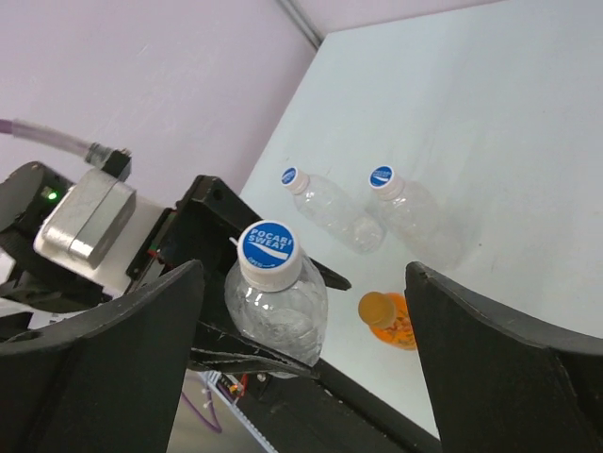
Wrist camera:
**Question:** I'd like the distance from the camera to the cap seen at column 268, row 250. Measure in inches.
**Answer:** 6.7

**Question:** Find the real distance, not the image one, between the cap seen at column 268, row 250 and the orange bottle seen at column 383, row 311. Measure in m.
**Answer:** 0.284

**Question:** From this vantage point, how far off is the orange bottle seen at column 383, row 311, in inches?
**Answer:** 16.5

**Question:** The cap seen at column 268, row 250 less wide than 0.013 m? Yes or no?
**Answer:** No.

